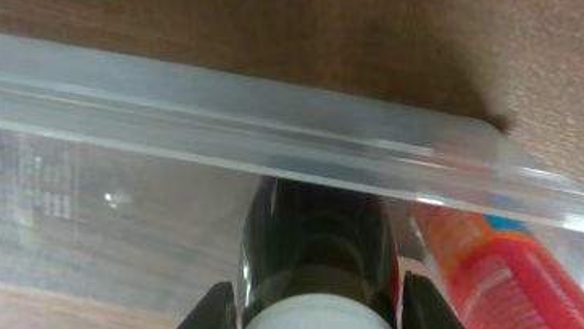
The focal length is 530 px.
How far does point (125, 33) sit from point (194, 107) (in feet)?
0.126

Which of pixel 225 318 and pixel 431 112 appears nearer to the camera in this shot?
pixel 225 318

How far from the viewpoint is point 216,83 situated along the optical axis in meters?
0.197

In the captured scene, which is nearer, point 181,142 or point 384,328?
point 384,328

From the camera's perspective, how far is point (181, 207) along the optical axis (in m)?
0.218

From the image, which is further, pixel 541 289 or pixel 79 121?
pixel 79 121

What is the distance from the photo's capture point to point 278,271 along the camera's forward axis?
8.8 cm

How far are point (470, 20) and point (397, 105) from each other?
0.041m

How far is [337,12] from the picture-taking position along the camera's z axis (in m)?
0.187

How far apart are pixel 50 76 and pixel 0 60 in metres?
0.020

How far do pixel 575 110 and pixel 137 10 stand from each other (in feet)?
0.553

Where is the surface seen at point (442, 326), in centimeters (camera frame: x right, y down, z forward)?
(2.2, 2.3, 7.7)

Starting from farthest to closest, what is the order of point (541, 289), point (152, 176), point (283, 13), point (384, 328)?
point (152, 176) > point (283, 13) > point (541, 289) > point (384, 328)

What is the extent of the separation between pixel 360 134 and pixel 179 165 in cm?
7.3

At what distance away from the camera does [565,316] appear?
0.096m

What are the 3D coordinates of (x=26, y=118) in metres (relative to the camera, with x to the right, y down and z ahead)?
(-0.105, -0.018, 0.207)

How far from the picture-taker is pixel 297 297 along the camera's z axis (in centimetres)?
8.1

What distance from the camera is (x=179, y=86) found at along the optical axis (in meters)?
0.198

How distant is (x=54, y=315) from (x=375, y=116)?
0.170 m

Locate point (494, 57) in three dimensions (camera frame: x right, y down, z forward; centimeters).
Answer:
(7.5, -4.0, 18.9)

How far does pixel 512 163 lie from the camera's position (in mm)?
202

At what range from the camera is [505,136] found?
200 mm

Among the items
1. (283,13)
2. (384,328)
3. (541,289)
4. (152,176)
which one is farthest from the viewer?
(152,176)
